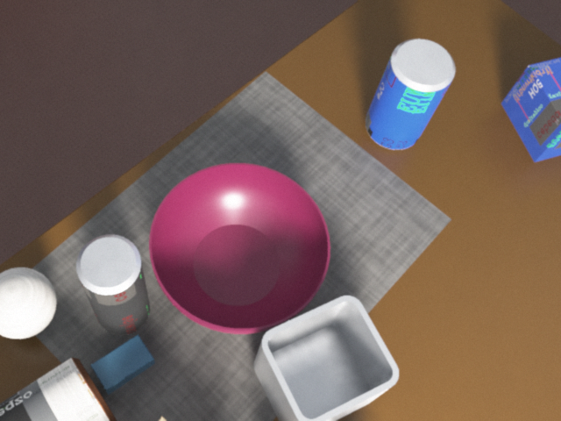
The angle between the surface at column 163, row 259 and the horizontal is 54 deg.
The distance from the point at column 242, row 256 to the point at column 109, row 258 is 0.182 metres.
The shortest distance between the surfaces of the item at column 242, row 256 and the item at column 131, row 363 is 0.047 metres.
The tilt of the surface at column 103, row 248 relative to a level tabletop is 0 deg.
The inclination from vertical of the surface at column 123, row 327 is 0 deg.
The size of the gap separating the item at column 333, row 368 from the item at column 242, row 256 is 0.006 metres.
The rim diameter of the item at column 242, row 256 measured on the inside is 0.169 metres.
